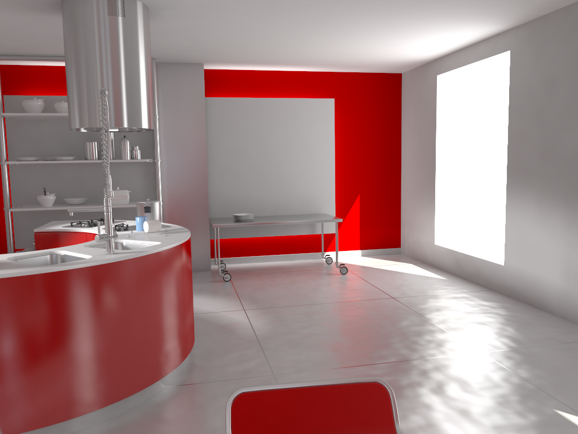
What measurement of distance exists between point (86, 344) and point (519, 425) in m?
2.27

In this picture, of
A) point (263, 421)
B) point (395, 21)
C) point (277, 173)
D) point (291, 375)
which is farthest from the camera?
point (277, 173)

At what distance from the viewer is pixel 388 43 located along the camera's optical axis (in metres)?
5.31

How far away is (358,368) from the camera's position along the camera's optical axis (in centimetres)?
333

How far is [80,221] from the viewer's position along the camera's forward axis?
411cm

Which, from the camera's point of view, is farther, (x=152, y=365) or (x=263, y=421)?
(x=152, y=365)

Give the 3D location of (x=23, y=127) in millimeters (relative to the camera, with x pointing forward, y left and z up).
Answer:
(5870, 3108, 1042)

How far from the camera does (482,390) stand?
2981 mm

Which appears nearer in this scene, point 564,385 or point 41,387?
point 41,387

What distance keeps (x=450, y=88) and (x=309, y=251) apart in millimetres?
2829

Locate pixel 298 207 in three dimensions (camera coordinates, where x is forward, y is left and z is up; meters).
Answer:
(6.68, -0.13, 0.13)

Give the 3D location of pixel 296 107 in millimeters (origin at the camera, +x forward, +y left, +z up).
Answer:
(6537, -92, 1426)

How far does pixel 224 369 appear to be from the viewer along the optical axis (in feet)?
11.0

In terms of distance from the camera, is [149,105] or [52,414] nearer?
[52,414]

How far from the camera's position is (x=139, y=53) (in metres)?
3.80

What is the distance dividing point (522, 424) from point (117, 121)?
3.26 meters

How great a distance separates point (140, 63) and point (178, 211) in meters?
2.71

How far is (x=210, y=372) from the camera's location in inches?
130

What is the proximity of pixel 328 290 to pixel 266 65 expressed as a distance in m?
2.97

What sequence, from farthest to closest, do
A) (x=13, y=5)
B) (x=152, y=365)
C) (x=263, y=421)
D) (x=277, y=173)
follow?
(x=277, y=173) > (x=13, y=5) > (x=152, y=365) > (x=263, y=421)

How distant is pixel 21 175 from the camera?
5.92m

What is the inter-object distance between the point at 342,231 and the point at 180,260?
4.21 m

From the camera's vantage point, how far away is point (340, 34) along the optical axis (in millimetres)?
4896
